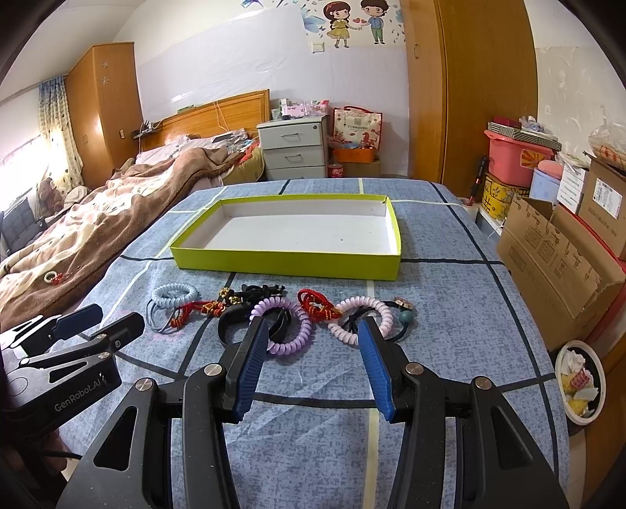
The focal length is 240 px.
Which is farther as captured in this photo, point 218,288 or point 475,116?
point 475,116

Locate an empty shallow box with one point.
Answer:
(289, 263)

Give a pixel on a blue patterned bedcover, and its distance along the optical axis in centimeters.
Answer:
(450, 297), 21.3 centimeters

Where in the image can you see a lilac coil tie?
[288,327]

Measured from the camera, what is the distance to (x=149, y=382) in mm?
63

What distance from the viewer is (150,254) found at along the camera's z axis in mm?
331

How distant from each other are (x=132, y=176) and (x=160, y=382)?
1.819m

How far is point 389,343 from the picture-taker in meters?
0.093

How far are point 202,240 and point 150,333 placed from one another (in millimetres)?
172

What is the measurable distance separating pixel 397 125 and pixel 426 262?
68.09 inches

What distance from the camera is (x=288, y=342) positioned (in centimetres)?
19.6

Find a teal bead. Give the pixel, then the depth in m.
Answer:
[404, 314], 0.195 m

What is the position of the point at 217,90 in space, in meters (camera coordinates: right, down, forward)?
(-0.793, -1.452, 1.534)

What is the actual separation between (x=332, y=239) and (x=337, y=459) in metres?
0.248

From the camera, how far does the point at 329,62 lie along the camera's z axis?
4.332 feet

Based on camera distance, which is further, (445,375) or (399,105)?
(399,105)

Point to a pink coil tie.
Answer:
(362, 319)

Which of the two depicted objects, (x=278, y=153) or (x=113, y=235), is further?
(x=278, y=153)

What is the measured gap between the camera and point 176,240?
0.942 ft

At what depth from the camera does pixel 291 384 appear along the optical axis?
163 millimetres

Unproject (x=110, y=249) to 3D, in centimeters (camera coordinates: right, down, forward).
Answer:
(-56.4, -3.6, 50.1)

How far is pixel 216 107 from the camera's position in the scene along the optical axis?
1.560 m
